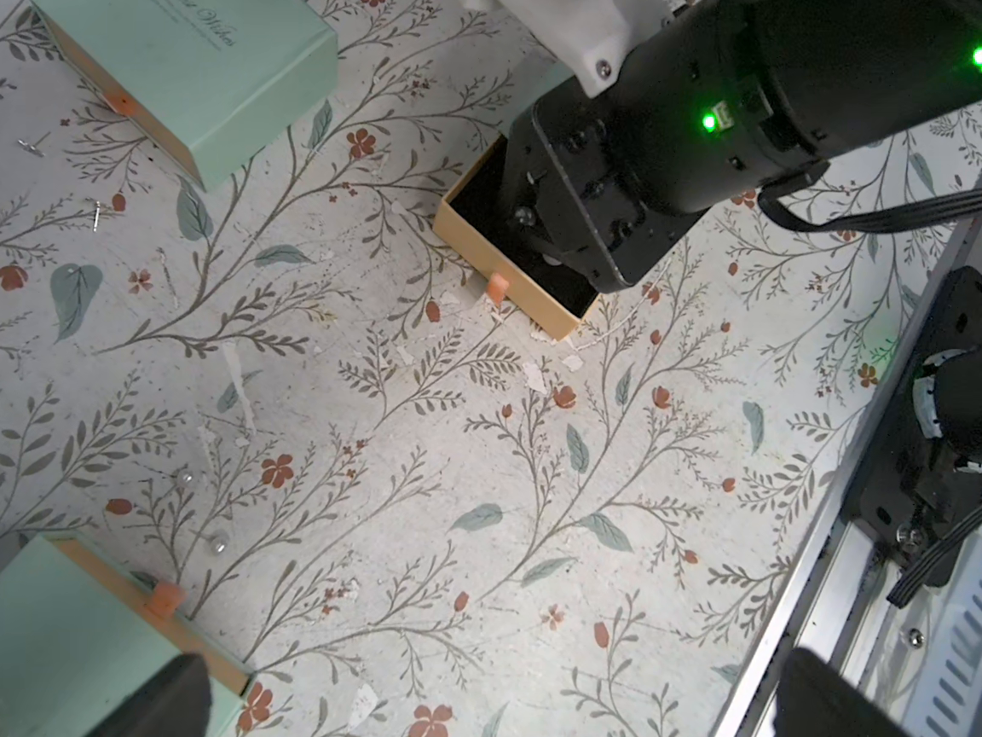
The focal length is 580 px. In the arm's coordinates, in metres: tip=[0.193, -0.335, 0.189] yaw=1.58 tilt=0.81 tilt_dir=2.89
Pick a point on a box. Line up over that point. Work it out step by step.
Box: pixel (208, 55)
Where the gripper would land: (389, 598)
Error right in the picture ~ -0.094 m
Error up in the picture ~ 0.216 m
Picture right, in the arm's axes = (cos(yaw), sin(yaw)) = (cos(1.58), sin(1.58)) = (-0.009, 1.000)
Picture up, in the arm's axes = (-sin(yaw), cos(yaw)) = (-1.000, -0.009)
Move = error right * picture right + error up * picture up = -0.094 * (-0.009, 1.000) + 0.216 * (-1.000, -0.009) = (-0.215, -0.096) m
Goal = tip + move = (0.193, -0.335) + (-0.215, -0.096) = (-0.022, -0.431) m
Length of the move = sqrt((-0.215)**2 + (-0.096)**2) = 0.235 m
Lined up before the move (within 0.02 m)? 0.235 >= 0.02, so no
